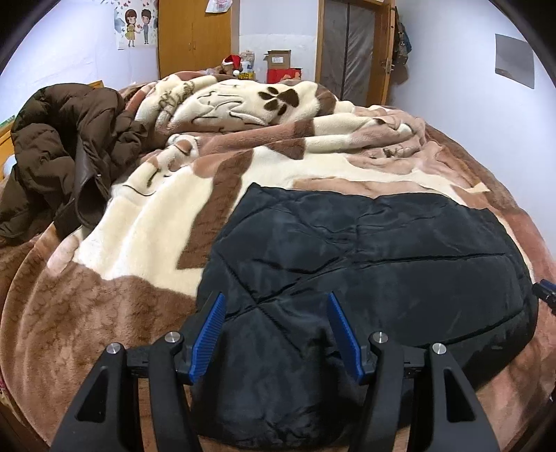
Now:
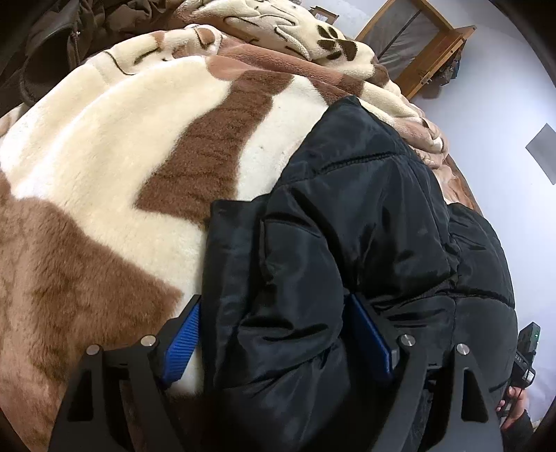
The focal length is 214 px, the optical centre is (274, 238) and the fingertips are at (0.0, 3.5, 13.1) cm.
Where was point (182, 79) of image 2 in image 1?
[182, 189]
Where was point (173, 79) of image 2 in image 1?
[176, 191]
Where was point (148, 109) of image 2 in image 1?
[169, 216]
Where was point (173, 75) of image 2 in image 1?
[175, 189]
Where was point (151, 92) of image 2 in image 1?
[167, 205]
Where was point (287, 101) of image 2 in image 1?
[254, 172]
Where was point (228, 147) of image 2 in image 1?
[218, 225]
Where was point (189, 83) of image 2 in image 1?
[187, 190]
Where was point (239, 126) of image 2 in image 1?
[223, 209]
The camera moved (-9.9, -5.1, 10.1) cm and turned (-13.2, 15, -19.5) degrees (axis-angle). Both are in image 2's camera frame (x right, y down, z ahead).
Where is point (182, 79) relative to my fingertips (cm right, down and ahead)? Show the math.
Match in image 1: (182, 189)
Lens distortion: too large to triangulate
Estimated depth ≈ 18.3 cm
Right of the camera ≈ -10.9 cm
Down from the camera ≈ -18.8 cm
Offset = (right, down, depth) − fingertips = (-10.9, -18.8, 18.3) − (0.0, 3.5, 13.1) = (-10.9, -22.3, 5.2) cm
Between the fingers? no
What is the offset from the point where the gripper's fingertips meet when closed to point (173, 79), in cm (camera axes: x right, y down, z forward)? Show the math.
Match in image 1: (176, 191)
Lens distortion: too large to triangulate
Estimated depth ≈ 17.3 cm
Right of the camera ≈ -11.6 cm
Down from the camera ≈ -18.3 cm
Offset = (right, down, depth) − fingertips = (-11.6, -18.3, 17.3) − (0.0, 3.5, 13.1) = (-11.6, -21.8, 4.2) cm
Between the fingers? no
